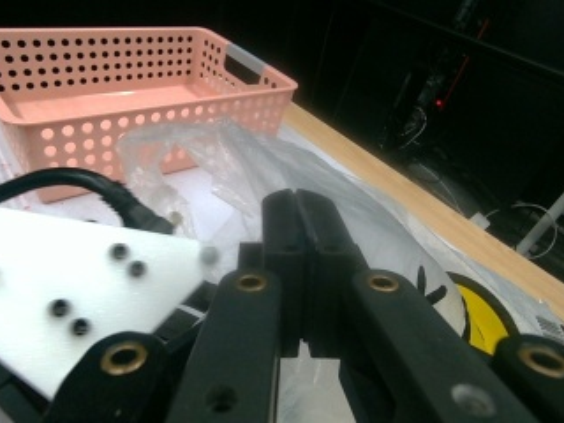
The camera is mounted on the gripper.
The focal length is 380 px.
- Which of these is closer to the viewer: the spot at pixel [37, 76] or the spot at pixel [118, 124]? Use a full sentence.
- Checking the spot at pixel [37, 76] against the spot at pixel [118, 124], the one with less depth is the spot at pixel [118, 124].
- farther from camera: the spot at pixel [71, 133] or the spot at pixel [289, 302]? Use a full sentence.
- Ranking the spot at pixel [71, 133] and the spot at pixel [289, 302] by depth, the farther comes out as the spot at pixel [71, 133].
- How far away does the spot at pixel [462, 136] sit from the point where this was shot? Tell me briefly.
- The depth of the spot at pixel [462, 136] is 1.858 metres.
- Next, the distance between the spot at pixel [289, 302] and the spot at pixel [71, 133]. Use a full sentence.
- Measured in 3D, the distance from the spot at pixel [289, 302] to the spot at pixel [71, 133] is 0.281 metres.
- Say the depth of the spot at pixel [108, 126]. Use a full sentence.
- From the lens, the spot at pixel [108, 126] is about 0.310 metres away.
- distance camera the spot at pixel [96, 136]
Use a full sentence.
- From the viewpoint of this photo, the spot at pixel [96, 136] is 0.308 metres away.
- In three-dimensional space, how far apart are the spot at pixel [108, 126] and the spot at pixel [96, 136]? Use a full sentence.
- The estimated distance from the spot at pixel [96, 136] to the spot at pixel [108, 126] is 0.013 metres.
